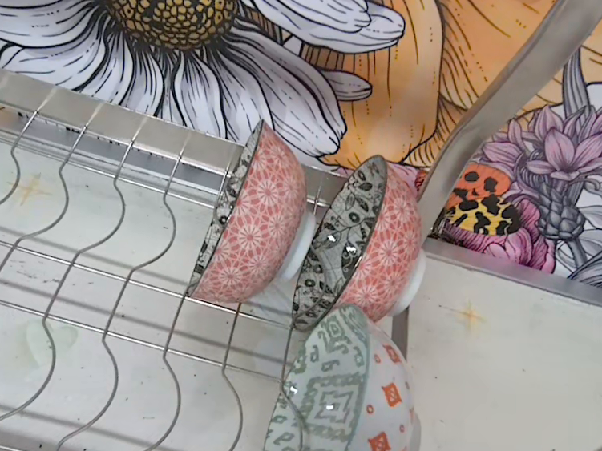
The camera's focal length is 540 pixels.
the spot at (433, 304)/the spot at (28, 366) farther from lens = the spot at (433, 304)
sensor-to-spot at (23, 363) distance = 0.346 metres
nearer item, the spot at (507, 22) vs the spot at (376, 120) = the spot at (507, 22)
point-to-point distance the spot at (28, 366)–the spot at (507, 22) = 0.393 metres
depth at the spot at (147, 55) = 0.465 metres
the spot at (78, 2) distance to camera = 0.445 metres
